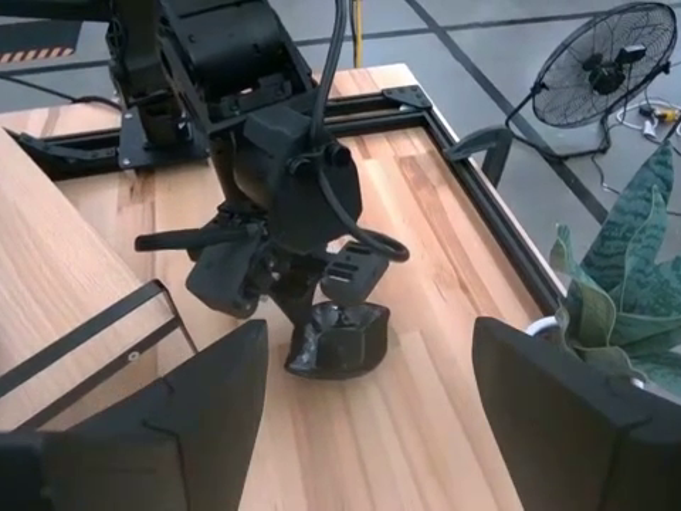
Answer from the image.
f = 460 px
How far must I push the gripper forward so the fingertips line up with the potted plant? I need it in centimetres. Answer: 17.6 cm.
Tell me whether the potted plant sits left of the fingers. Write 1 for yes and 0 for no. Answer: 0
